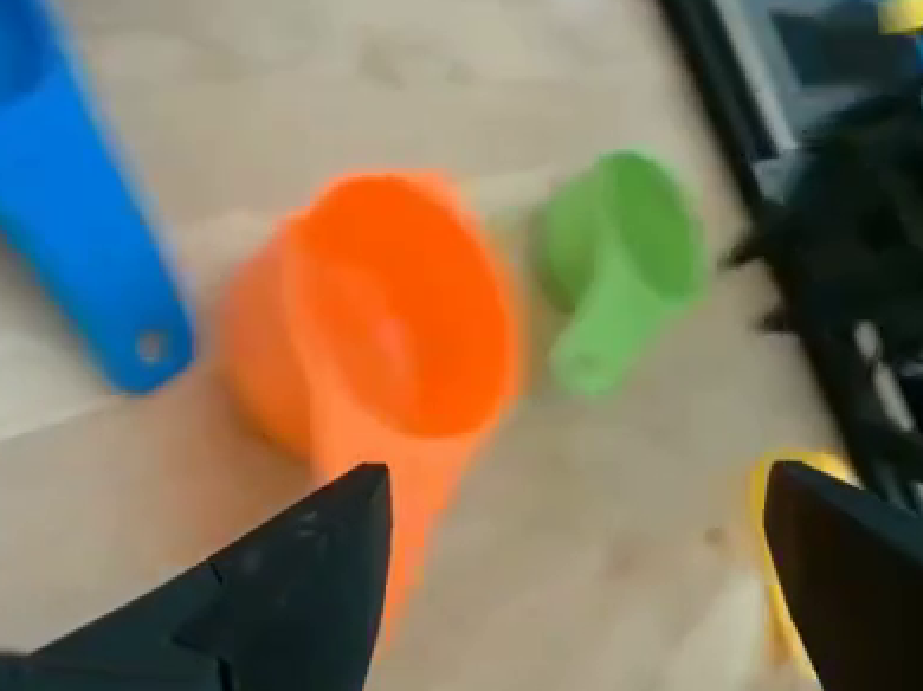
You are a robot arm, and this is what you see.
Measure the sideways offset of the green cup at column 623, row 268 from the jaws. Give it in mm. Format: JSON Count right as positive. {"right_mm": 39}
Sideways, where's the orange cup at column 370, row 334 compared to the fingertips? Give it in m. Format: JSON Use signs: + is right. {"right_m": -0.057}
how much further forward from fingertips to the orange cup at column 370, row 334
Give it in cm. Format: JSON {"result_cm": 15.3}
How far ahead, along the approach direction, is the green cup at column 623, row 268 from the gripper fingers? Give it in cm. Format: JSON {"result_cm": 22.3}
